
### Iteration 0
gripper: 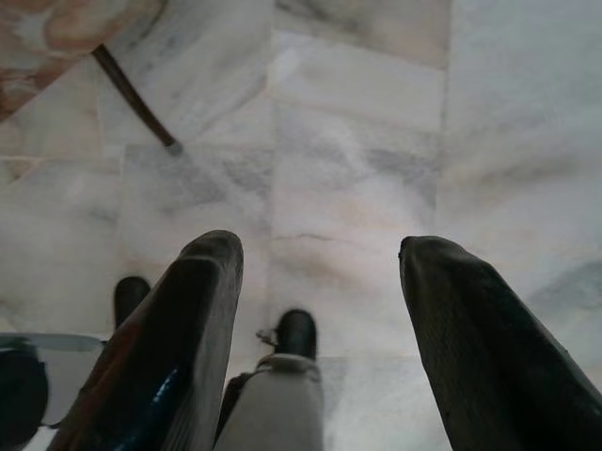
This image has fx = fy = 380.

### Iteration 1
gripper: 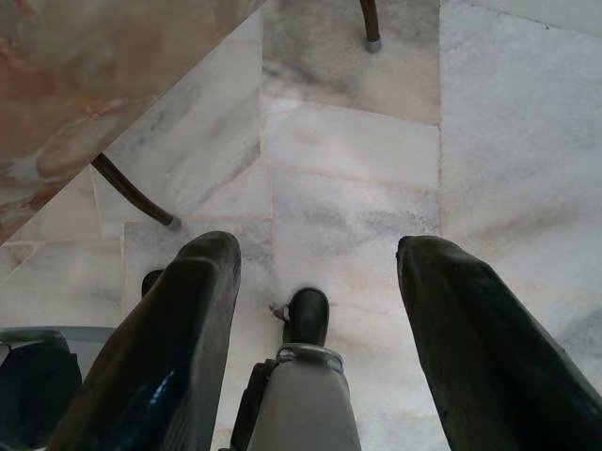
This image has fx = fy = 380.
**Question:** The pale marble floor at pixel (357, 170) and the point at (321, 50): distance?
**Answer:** about 22.6 centimetres

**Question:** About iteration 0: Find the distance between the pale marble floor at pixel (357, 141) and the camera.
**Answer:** about 66.9 centimetres

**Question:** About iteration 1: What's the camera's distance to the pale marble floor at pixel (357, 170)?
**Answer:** about 67.1 centimetres

